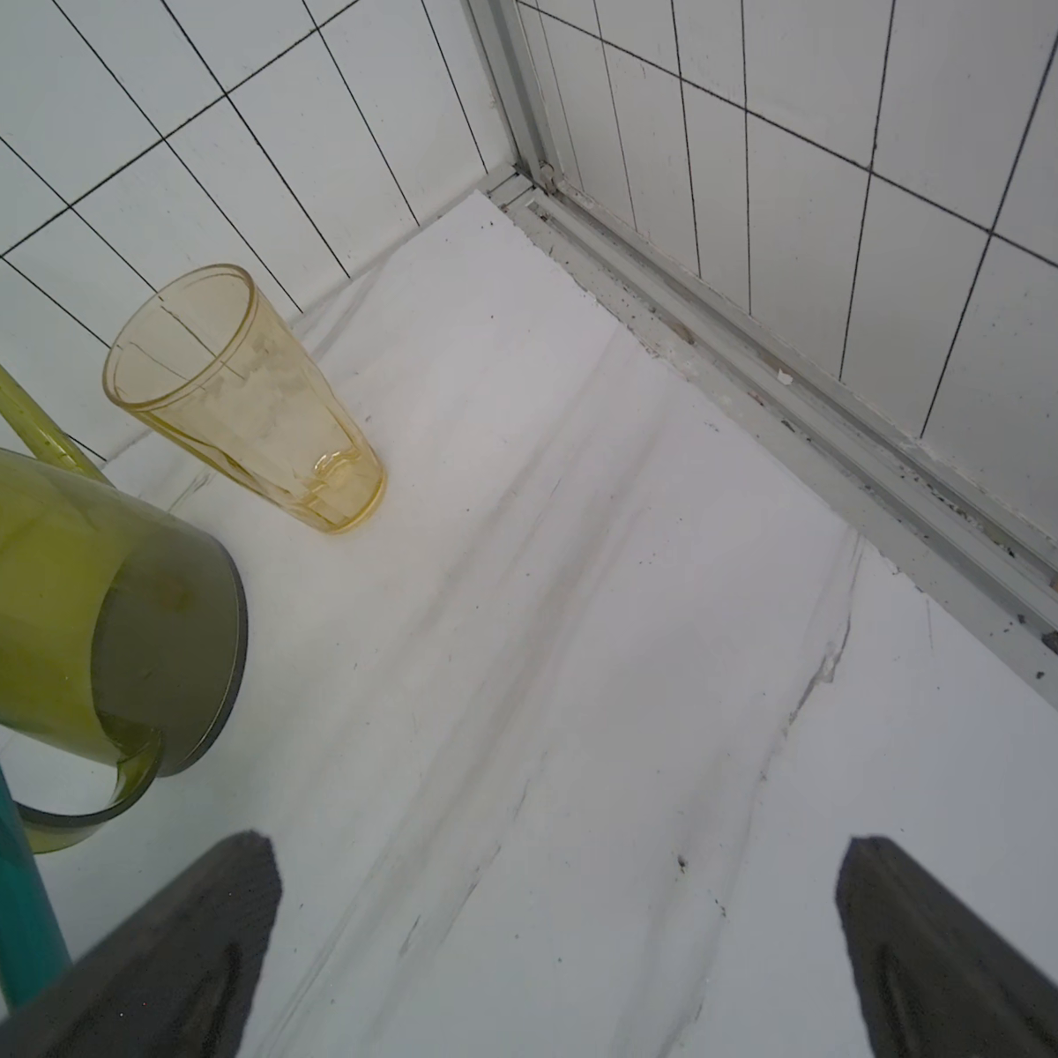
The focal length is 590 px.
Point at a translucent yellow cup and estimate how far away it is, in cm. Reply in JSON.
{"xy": [248, 403], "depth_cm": 27.9}
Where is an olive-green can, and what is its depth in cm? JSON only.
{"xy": [36, 588], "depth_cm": 26.7}
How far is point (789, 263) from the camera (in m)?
0.343
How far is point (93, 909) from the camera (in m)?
0.314
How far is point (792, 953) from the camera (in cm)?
22.2
